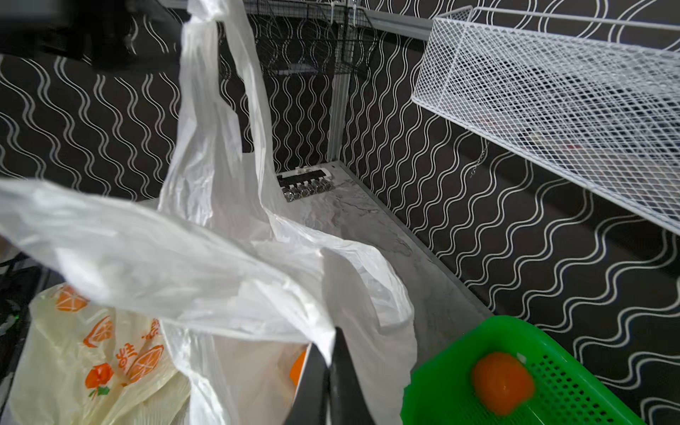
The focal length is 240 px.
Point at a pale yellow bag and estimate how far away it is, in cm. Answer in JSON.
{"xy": [97, 374], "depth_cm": 31.2}
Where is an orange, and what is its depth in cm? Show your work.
Position in the image: (501, 378)
Edge pixels: (479, 398), (523, 365)
Size in pixels = sqrt((523 - 479)**2 + (398 - 365)**2) = 55 px
Real size ~ 7.4 cm
Distance from the camera = focal length * real size / size in pixels = 240 * 7.4 / 55 = 32.3 cm
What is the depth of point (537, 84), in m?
0.248
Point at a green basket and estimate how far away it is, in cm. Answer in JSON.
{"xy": [572, 399], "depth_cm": 31.3}
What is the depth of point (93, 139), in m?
0.529
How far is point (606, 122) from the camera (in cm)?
21.4
